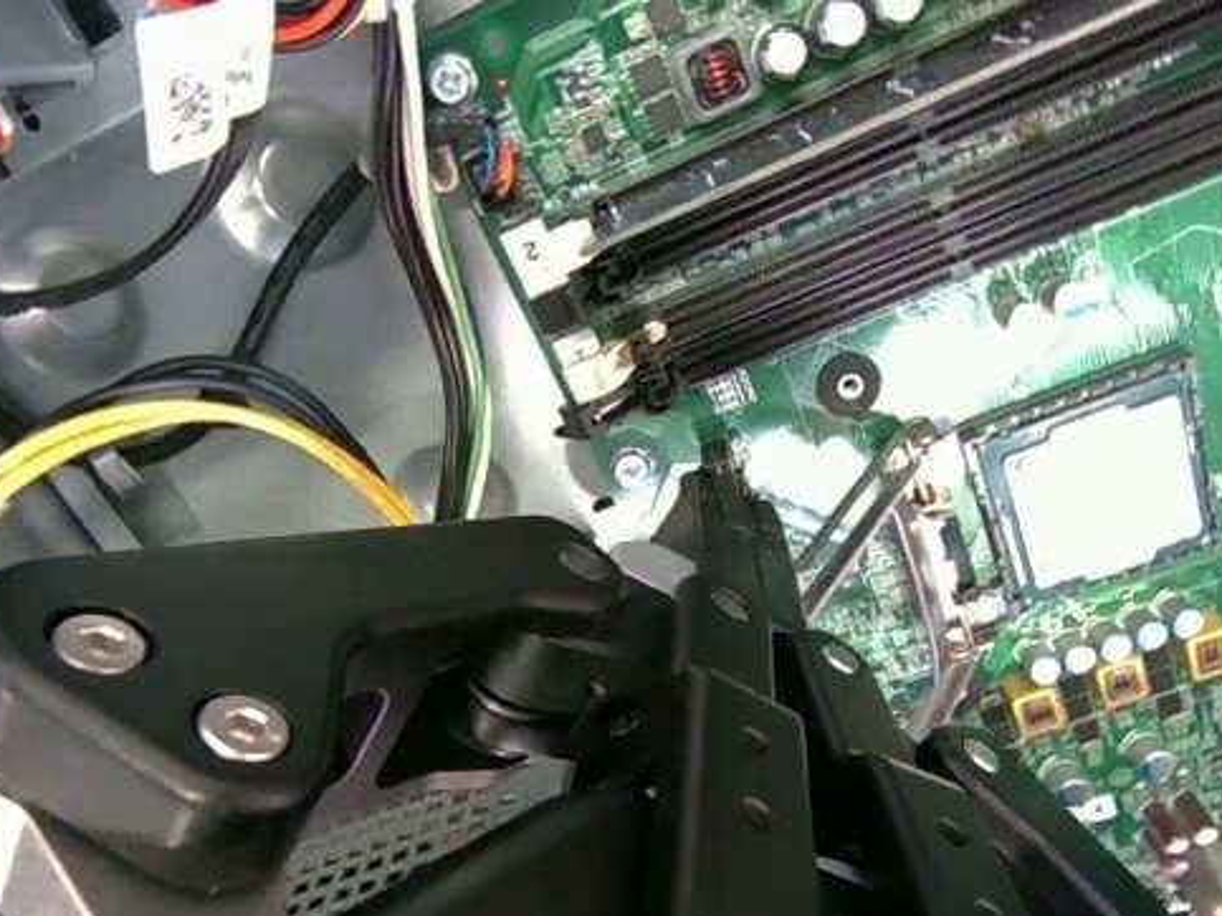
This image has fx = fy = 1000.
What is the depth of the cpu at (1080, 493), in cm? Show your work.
Physical span: about 3.9 cm
Endpoints: (998, 522), (1198, 453)
Apparent span = sqrt((1198 - 998)^2 + (522 - 453)^2) = 212 px
Distance = focal length * physical span / apparent span = 1000 * 3.9 / 212 = 18.4 cm
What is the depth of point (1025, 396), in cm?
18.6
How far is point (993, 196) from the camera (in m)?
0.166
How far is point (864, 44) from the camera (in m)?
0.155
